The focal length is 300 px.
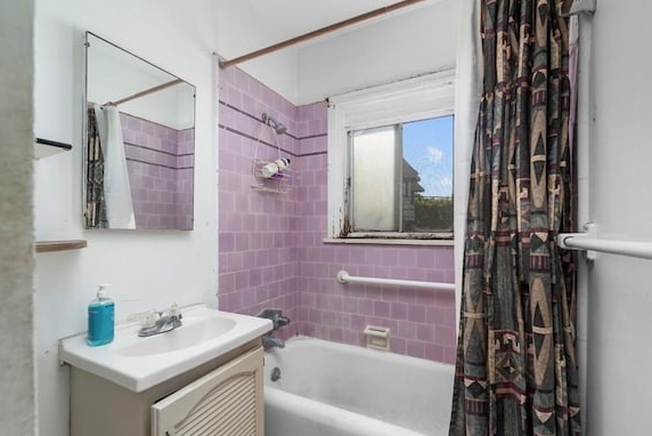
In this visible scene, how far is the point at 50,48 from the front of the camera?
3.43ft

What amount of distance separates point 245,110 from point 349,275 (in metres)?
1.22

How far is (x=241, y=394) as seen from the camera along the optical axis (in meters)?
1.11

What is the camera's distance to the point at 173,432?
87 cm

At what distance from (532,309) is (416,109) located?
1.41 metres

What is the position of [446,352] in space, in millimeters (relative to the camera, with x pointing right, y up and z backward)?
(712, -787, -1697)

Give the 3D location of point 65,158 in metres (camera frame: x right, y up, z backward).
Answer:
(-0.88, 0.20, -1.07)

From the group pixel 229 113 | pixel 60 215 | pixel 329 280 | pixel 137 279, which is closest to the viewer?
pixel 60 215

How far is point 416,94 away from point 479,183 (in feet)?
3.60

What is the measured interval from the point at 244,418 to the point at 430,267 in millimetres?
1228

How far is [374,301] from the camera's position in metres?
1.93

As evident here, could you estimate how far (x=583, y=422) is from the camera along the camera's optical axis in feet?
2.75

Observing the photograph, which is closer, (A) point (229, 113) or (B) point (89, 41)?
(B) point (89, 41)

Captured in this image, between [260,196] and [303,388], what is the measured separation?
1.26 metres

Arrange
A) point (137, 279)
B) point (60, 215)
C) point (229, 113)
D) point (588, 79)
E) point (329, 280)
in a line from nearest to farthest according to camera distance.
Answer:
point (588, 79) < point (60, 215) < point (137, 279) < point (229, 113) < point (329, 280)

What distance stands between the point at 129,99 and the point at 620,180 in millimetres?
1635

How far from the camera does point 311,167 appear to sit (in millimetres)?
2168

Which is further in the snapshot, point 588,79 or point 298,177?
point 298,177

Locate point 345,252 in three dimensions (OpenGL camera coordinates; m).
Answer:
(0.14, -0.24, -2.03)

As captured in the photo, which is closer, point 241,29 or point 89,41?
point 89,41

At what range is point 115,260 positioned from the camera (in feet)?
3.91

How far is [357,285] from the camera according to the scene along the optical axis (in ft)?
6.52

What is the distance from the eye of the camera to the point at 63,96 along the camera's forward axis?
1.08 metres
